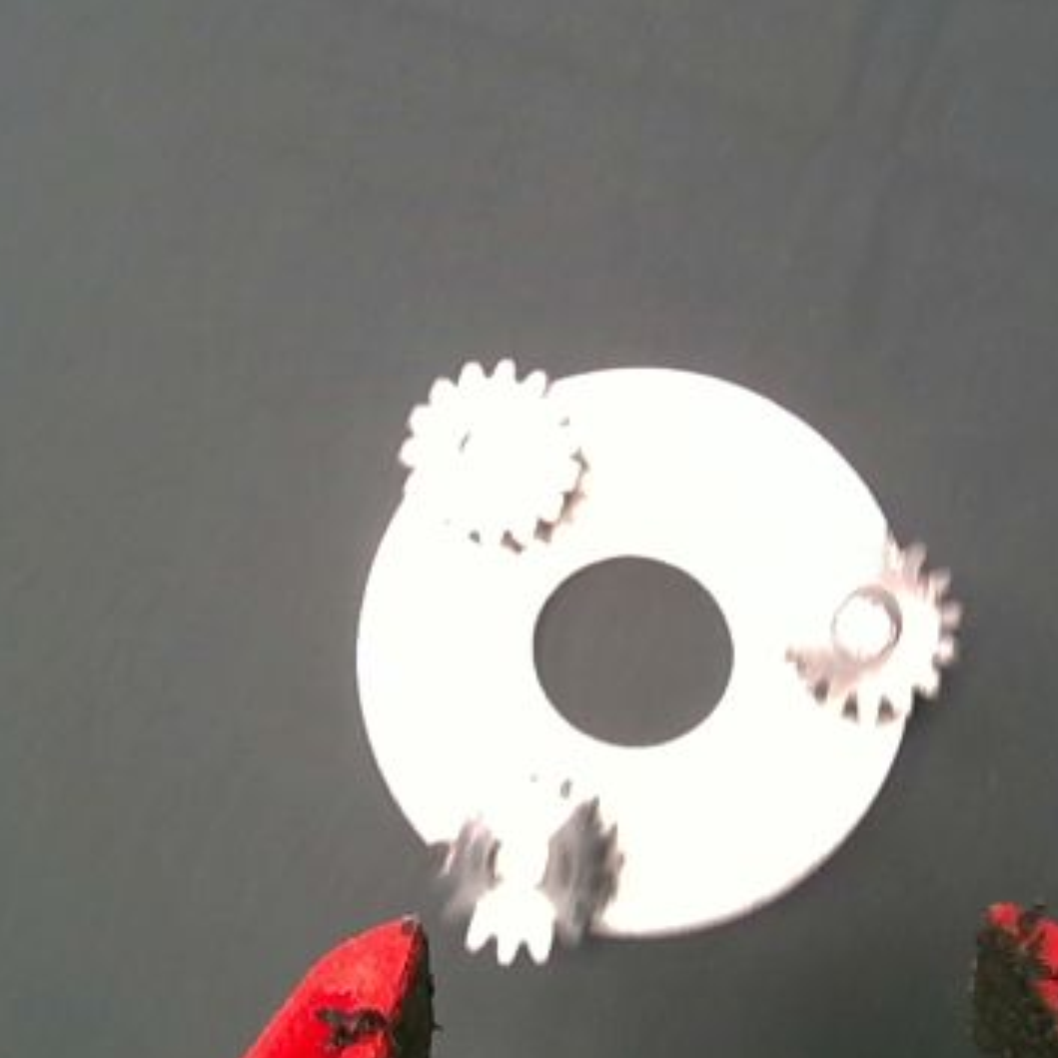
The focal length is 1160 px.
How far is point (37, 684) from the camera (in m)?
0.31
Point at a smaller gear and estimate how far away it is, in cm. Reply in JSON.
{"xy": [529, 873], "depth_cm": 26.4}
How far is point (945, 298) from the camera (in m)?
0.29
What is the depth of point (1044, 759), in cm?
28.5
